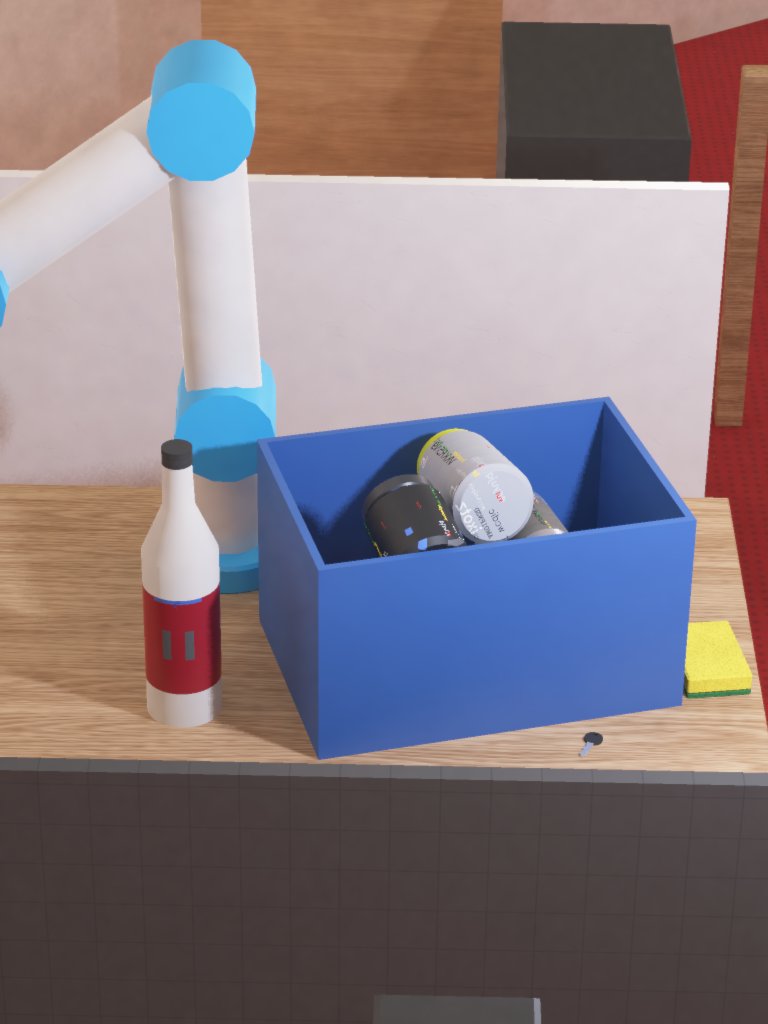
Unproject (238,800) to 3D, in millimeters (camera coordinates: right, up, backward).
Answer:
(-132, -261, -2526)

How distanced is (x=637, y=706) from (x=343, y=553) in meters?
0.356

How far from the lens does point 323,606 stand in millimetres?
2655

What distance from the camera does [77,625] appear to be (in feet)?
9.672

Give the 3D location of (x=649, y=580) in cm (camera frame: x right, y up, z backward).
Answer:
(26.1, -6.7, -274.2)

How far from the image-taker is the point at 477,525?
2746 mm

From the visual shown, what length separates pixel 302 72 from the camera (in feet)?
16.831

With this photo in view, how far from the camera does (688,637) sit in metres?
2.896

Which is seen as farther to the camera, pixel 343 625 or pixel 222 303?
pixel 222 303

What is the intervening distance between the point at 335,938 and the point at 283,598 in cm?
38.0

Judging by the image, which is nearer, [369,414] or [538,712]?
[538,712]

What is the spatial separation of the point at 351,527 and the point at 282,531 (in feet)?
0.523

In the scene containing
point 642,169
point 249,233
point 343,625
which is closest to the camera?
point 343,625

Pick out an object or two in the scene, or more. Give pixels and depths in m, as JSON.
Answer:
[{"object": "jar", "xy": [409, 518], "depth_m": 2.681}]

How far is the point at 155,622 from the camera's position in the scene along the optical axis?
2.736 m

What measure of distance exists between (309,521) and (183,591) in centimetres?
23.8

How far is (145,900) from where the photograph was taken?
2.587 metres

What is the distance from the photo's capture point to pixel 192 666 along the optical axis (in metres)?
2.755
